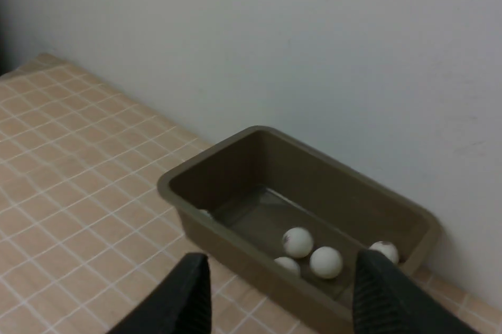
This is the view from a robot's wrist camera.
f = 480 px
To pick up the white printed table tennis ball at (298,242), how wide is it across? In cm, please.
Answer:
3.8 centimeters
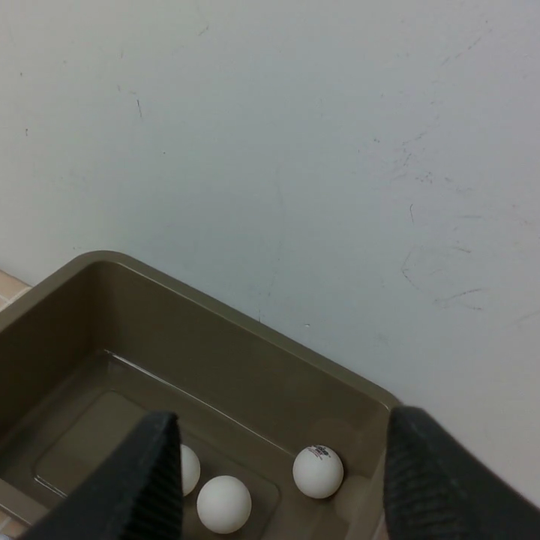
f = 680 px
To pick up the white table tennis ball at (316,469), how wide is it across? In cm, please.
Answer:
4.0 centimeters
